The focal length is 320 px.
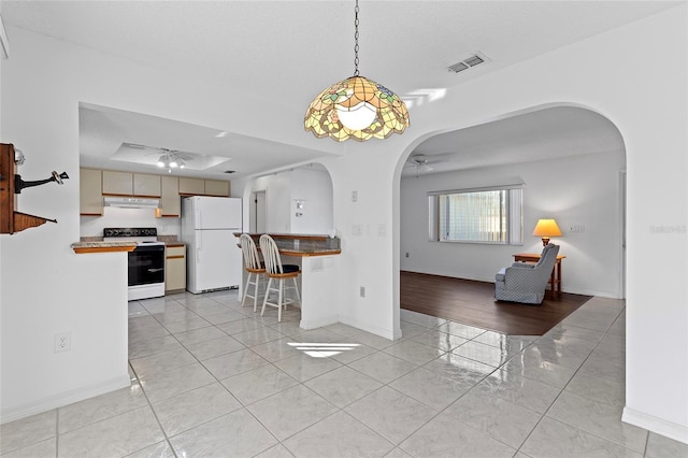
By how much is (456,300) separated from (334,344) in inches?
106

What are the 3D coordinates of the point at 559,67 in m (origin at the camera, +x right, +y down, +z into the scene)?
(1.48, -1.11, 2.22)

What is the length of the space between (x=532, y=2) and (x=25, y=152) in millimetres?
3136

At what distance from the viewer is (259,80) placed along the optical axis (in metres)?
2.73

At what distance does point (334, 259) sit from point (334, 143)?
1408 mm

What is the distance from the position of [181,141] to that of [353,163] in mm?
1898

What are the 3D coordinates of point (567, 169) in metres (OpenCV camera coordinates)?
(3.95, -1.06, 5.75)

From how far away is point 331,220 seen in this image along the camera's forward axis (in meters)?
6.80

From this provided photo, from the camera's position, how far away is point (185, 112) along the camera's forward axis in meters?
2.70

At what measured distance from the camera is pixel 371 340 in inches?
133

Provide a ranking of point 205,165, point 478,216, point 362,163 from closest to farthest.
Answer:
point 362,163, point 205,165, point 478,216

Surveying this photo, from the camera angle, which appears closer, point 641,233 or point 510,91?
point 641,233

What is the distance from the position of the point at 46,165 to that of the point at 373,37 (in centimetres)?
227

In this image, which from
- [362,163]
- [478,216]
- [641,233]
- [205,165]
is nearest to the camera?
[641,233]

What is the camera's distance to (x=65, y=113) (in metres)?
2.17

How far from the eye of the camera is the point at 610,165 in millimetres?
5332

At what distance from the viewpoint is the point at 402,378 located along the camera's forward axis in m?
2.51

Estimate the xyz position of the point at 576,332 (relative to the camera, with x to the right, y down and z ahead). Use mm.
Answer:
(2610, 1163, 3641)

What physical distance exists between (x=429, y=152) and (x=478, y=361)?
138 inches

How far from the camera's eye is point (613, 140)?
4648 millimetres

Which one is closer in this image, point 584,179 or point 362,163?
point 362,163

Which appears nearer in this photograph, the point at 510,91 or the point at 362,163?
the point at 510,91

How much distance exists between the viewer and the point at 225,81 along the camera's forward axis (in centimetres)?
277
